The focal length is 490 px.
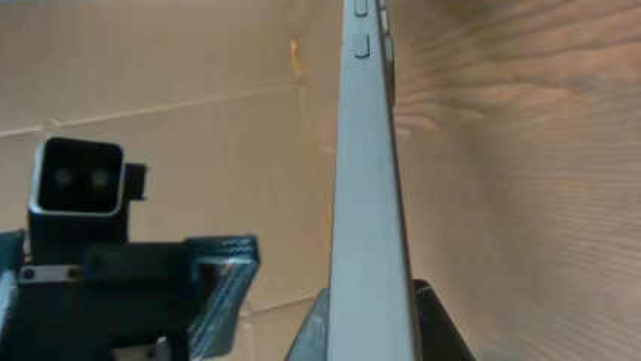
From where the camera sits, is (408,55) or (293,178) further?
(293,178)

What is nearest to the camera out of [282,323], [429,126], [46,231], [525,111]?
[46,231]

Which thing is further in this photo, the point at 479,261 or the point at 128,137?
the point at 128,137

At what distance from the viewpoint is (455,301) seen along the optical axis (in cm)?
44.6

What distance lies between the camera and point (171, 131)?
32.83 inches

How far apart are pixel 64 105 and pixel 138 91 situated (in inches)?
4.35

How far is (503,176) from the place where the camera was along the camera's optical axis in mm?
326

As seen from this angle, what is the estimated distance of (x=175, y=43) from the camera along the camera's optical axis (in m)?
0.83

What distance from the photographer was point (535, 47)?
26.6 centimetres

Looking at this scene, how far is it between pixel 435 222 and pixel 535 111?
0.19 metres

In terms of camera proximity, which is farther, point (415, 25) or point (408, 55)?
point (408, 55)

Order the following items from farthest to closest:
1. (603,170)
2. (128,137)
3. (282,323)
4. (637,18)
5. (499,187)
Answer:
(282,323), (128,137), (499,187), (603,170), (637,18)

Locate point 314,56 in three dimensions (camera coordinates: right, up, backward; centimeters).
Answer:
(-0.9, 19.3, -76.0)

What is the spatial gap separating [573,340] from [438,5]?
24.7cm

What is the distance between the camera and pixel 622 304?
0.25 metres

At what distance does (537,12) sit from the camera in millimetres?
258

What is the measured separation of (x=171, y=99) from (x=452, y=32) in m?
0.59

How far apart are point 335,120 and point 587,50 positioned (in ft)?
1.64

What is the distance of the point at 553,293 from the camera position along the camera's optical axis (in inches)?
11.87

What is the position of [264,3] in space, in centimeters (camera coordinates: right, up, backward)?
(-9.9, 31.3, -86.2)

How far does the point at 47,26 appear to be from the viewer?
0.79m

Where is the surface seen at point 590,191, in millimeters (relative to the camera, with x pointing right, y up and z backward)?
(143, -6, -251)

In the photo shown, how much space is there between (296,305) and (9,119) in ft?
1.78
